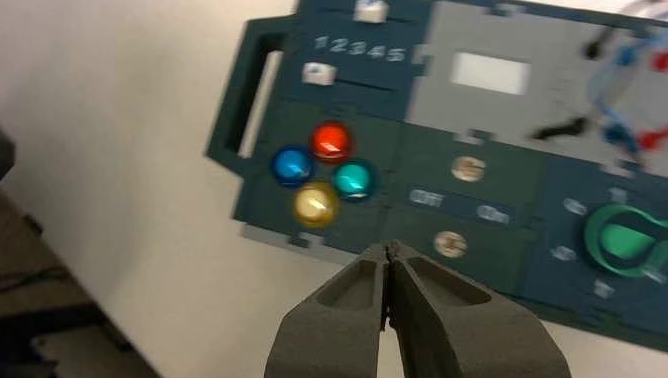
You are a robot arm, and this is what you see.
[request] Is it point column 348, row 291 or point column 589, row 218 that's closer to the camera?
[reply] point column 348, row 291
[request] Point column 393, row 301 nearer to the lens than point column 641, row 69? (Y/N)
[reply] Y.
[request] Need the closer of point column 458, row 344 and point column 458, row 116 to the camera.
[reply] point column 458, row 344
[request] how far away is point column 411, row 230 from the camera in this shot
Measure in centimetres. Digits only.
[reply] 29.3
